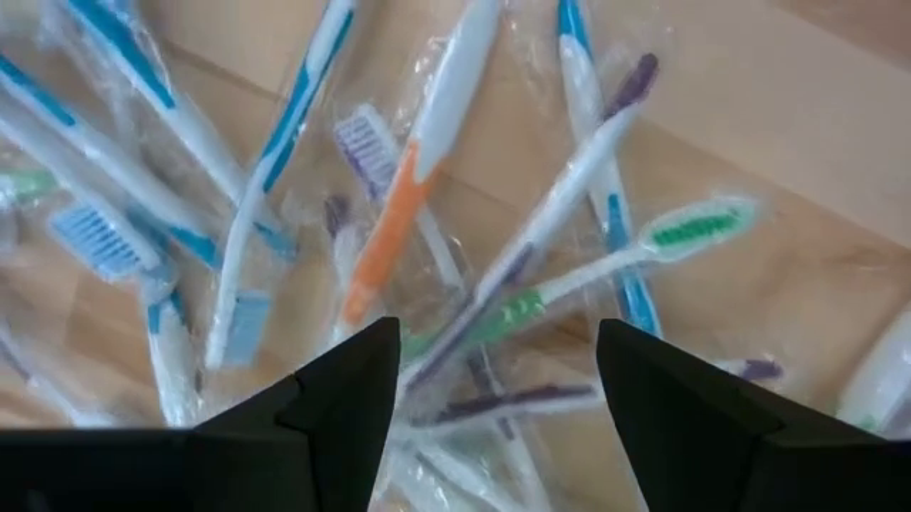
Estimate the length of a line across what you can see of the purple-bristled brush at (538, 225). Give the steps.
Real size ≈ 13.2 cm
Opposite edges: (413, 392), (657, 69)
Size in the image = √((657 - 413)² + (392 - 69)²) = 405 px
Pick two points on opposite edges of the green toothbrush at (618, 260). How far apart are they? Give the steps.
Real size ≈ 9.7 cm
Opposite edges: (478, 321), (755, 201)
Size in the image = √((755 - 478)² + (321 - 201)²) = 302 px
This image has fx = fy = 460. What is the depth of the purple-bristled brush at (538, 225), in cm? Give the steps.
Depth = focal length · real size / size in the image = 460 · 13.2 / 405 = 15.0 cm
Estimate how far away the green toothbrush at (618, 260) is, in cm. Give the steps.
Depth = focal length · real size / size in the image = 460 · 9.7 / 302 = 14.8 cm
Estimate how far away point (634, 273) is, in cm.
15.1
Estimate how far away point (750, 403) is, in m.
0.07
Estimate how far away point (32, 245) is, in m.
0.18
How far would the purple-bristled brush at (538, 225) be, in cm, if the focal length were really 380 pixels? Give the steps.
Depth = focal length · real size / size in the image = 380 · 13.2 / 405 = 12.4 cm
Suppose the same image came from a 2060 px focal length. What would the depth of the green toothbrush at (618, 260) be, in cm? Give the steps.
Depth = focal length · real size / size in the image = 2060 · 9.7 / 302 = 66.2 cm
